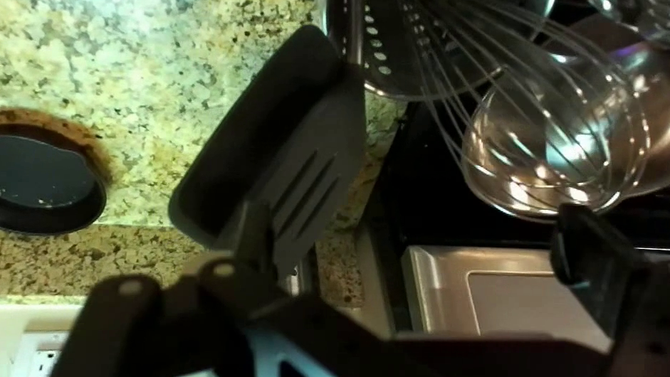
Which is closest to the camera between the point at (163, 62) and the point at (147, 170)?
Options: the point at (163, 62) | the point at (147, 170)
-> the point at (163, 62)
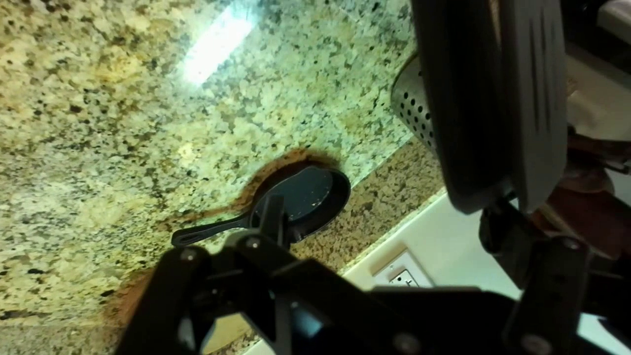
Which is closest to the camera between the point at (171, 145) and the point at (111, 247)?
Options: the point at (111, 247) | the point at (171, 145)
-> the point at (171, 145)
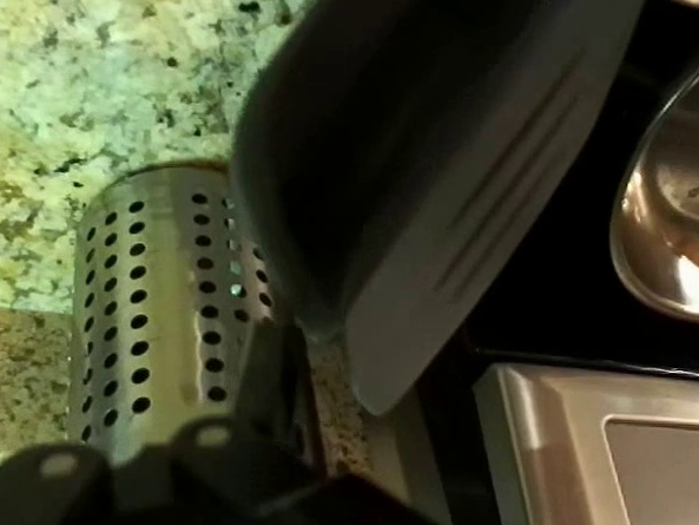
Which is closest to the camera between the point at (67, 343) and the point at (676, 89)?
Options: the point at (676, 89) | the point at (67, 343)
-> the point at (676, 89)
